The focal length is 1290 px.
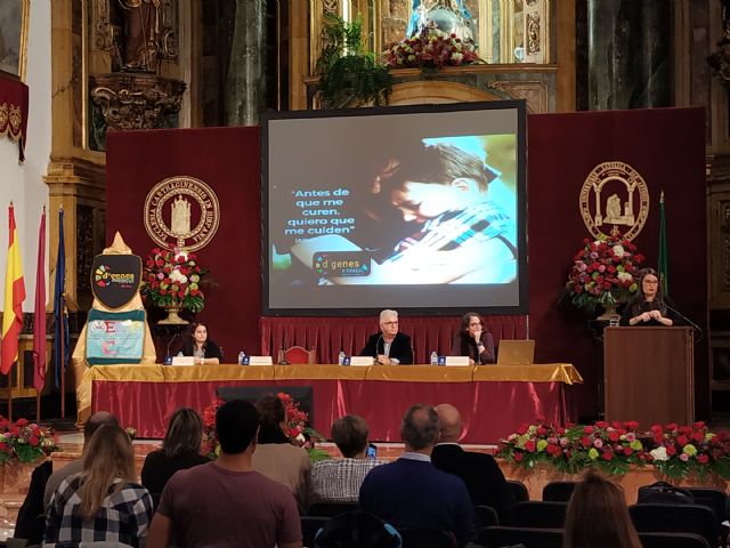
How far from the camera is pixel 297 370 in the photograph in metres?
11.1

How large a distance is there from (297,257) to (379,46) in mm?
4375

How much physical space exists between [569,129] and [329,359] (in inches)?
135

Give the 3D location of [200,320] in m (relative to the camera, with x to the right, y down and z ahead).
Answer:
(-1.79, 0.50, 14.09)

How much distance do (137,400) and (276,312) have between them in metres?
2.39

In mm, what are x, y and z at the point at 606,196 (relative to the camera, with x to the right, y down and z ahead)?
(2397, -765, 12867)

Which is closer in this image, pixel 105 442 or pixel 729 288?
pixel 105 442

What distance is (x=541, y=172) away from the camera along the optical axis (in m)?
13.0

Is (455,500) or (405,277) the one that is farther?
(405,277)

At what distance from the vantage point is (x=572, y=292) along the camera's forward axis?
1248cm

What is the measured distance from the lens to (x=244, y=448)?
3736 millimetres

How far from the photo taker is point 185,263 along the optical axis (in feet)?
44.9

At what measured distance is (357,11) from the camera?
55.3 feet

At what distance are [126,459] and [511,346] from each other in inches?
263

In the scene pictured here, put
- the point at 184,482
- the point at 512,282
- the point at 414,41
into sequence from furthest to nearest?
the point at 414,41
the point at 512,282
the point at 184,482

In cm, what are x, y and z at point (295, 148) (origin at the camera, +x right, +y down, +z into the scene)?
(-72, -131, 1353)

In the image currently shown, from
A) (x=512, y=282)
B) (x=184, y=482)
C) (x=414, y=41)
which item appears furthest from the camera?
(x=414, y=41)

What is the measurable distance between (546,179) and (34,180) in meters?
5.55

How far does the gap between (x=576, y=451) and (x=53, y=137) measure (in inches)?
335

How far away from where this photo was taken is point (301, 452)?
544cm

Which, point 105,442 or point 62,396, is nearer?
point 105,442

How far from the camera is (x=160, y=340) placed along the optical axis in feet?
46.3

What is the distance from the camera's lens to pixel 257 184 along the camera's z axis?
13.9 metres
